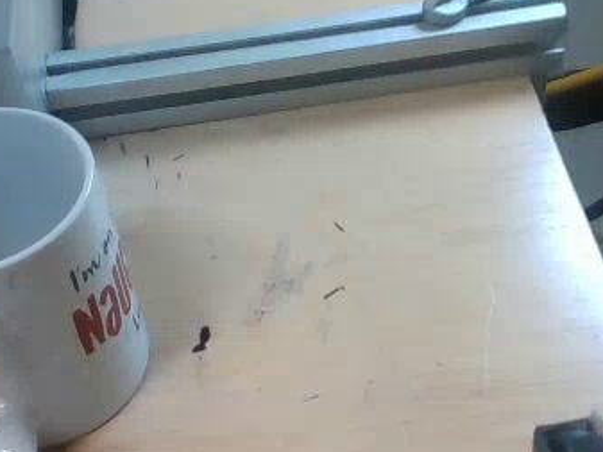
Do you have the table in sight? Answer in JSON.
Answer:
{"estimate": true}
Looking at this photo, what's the depth of the mug in m? Answer in JSON.
Answer:
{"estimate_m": 0.33}
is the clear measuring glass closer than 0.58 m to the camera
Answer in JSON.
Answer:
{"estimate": null}
What's the distance between point (8, 370) and the rail seen at (308, 47) in m? Answer in JSON.
Answer:
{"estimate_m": 0.22}
